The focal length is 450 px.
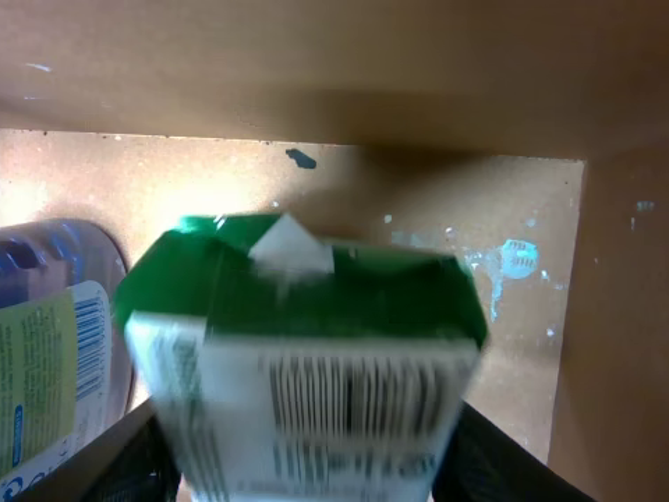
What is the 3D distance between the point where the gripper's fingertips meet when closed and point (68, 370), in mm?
58

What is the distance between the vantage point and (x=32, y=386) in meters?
0.094

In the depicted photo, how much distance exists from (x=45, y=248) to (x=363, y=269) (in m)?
0.085

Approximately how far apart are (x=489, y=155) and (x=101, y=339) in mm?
116

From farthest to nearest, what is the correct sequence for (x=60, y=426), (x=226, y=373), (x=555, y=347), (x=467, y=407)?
(x=555, y=347)
(x=60, y=426)
(x=467, y=407)
(x=226, y=373)

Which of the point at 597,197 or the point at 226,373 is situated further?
the point at 597,197

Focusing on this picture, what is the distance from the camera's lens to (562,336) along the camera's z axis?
12.5cm

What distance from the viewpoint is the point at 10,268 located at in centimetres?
9.4

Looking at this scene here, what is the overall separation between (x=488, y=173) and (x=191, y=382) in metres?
0.096

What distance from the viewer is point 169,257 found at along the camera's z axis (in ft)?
0.224

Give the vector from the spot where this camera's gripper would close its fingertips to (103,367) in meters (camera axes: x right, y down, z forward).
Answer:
(-0.056, -0.002, 0.026)

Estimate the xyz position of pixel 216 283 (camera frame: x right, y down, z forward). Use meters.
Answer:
(-0.017, 0.005, 0.065)

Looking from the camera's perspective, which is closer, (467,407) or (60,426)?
(467,407)

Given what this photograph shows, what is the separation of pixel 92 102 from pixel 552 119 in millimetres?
95

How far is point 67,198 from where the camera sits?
13.8 cm

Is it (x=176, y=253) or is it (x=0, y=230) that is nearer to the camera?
(x=176, y=253)

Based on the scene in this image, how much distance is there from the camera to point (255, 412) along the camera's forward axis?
0.064m

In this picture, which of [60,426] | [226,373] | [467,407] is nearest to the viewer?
[226,373]

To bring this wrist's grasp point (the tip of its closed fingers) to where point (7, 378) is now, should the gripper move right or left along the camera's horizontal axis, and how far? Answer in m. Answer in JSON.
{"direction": "left", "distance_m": 0.060}

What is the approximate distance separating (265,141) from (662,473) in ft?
0.378

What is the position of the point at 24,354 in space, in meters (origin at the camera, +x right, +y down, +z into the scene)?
(-0.067, 0.022, 0.092)

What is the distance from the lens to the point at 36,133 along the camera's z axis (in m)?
0.136

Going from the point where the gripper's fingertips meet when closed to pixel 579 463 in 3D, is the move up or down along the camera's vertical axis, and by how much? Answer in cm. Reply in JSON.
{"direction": "down", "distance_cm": 1.8}

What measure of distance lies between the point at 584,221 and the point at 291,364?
0.314ft

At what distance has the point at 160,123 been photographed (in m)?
0.115

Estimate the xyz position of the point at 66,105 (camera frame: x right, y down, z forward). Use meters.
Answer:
(-0.063, -0.034, 0.100)

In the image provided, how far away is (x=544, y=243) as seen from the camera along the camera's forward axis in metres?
0.124
